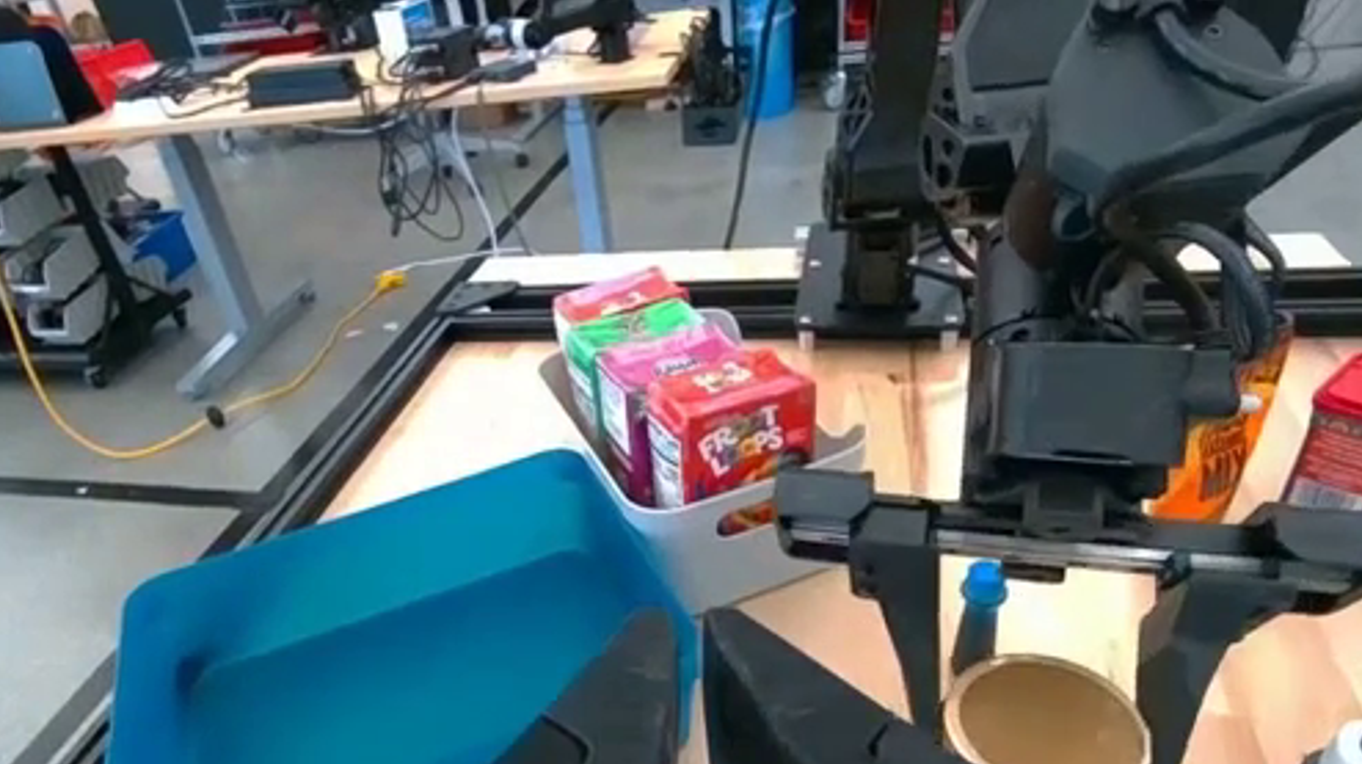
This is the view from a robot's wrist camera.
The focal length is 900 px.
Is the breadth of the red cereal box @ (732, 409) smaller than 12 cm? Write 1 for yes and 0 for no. 1
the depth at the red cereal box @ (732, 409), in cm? 42.3 cm.
